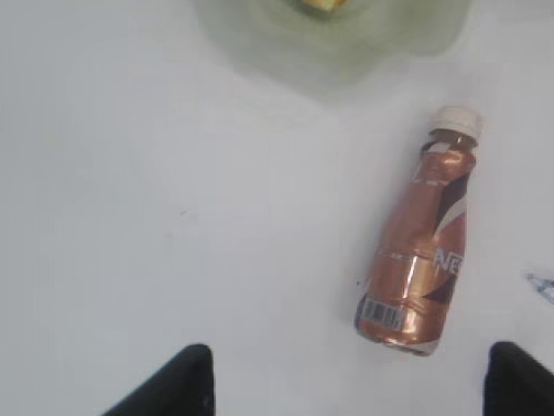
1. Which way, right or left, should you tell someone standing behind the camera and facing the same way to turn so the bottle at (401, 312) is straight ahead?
right
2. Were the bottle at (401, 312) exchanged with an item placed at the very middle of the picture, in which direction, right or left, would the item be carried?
right
